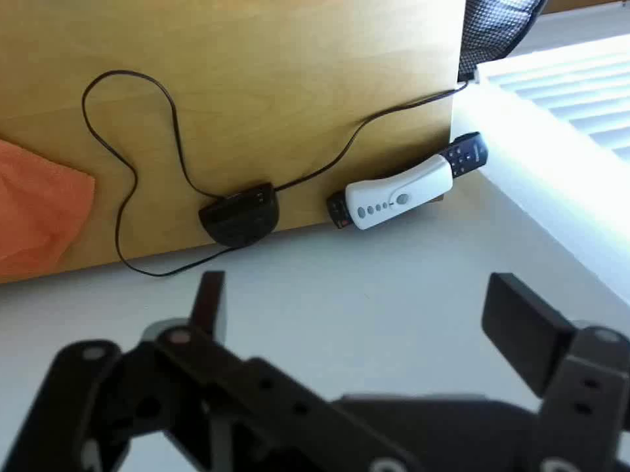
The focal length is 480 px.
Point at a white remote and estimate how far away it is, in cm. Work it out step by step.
Location: (380, 198)
Opposite edges: (349, 209), (452, 174)
Apparent size = sqrt((452 - 349)^2 + (209 - 174)^2) = 109 px
Actual size ≈ 13.6 cm
Distance = focal length * actual size / apparent size = 480 * 13.6 / 109 = 59.9 cm
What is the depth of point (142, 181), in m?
0.597
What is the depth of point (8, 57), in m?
0.492
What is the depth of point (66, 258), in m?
0.650
